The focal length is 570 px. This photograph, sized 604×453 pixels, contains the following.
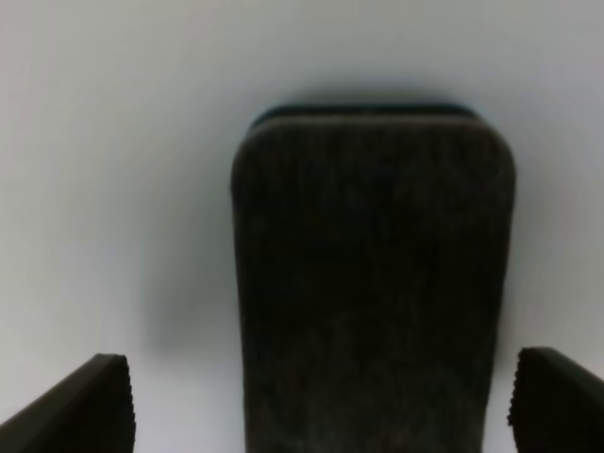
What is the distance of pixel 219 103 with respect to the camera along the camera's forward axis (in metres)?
0.114

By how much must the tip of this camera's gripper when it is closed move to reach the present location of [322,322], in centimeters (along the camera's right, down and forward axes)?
(0.0, -1.1, -0.6)

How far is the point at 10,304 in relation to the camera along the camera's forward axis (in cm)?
13.0

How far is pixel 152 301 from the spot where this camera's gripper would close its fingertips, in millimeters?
41

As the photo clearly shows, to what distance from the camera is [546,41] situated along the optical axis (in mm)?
110

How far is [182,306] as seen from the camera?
130mm

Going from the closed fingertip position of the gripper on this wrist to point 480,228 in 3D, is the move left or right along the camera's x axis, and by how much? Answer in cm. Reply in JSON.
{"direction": "right", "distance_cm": 3.0}

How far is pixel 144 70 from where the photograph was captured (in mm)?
111

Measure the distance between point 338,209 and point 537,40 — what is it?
0.162 ft

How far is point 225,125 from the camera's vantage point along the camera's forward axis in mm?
115

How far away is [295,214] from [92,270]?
0.049m

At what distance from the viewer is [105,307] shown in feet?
0.426

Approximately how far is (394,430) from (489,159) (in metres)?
0.062

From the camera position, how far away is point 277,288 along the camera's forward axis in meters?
0.116

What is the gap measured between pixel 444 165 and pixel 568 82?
31 millimetres

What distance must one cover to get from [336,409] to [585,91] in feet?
0.271

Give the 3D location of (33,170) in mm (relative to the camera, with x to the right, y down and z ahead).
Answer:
(-56, -12, 119)

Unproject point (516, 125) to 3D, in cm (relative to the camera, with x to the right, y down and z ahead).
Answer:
(4.2, -2.1, 11.5)

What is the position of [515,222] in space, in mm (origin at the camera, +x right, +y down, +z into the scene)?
(45, -2, 123)

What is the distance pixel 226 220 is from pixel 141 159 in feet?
0.070

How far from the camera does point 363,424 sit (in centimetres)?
12.6
